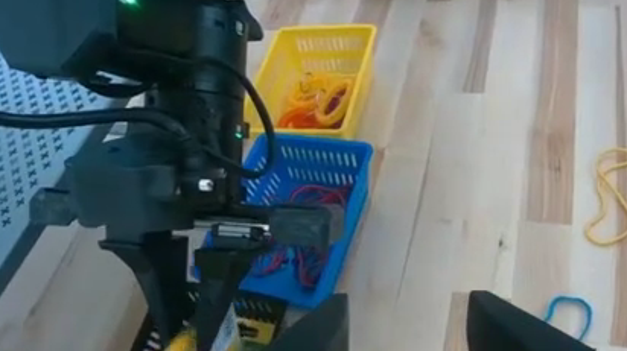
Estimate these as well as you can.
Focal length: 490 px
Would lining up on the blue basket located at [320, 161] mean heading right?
No
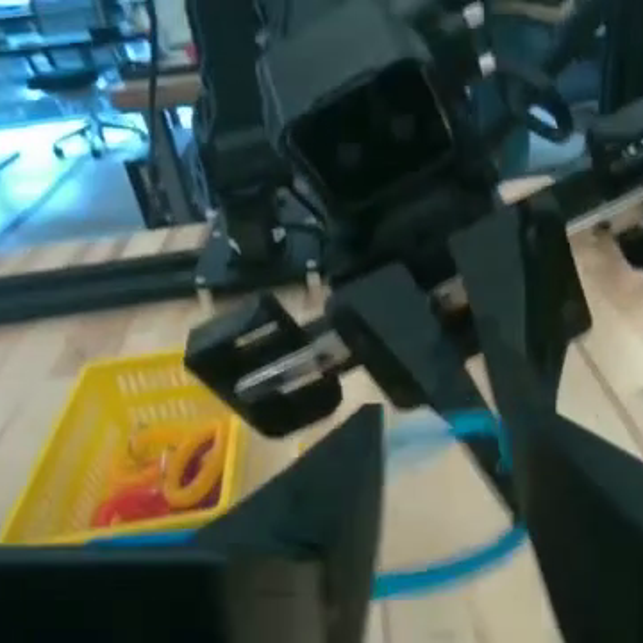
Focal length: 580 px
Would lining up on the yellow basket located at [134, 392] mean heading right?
No
